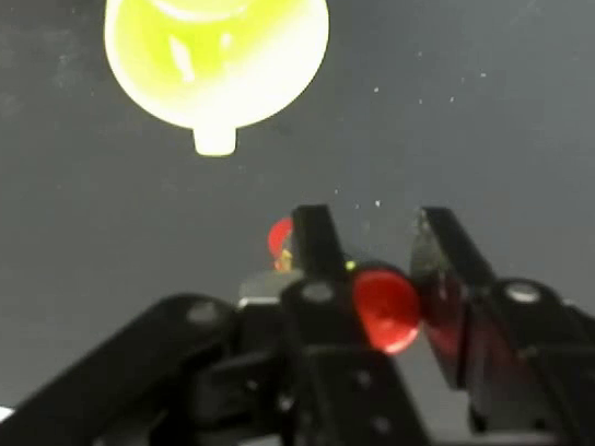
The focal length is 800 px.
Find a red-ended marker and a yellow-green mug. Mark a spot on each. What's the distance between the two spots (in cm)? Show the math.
Red-ended marker: pixel (383, 292), depth: about 15.8 cm
Yellow-green mug: pixel (217, 2), depth: about 38.4 cm
Gap in the image plane: about 11.1 cm
Depth gap = 38.4 - 15.8 = 22.6 cm
Straight-line distance = sqrt(gap in the image plane^2 + depth gap^2) = sqrt(11.1^2 + 22.6^2) = 25.2 cm
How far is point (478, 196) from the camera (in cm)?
50.4
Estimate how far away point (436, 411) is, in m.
0.651
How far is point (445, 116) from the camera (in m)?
0.462
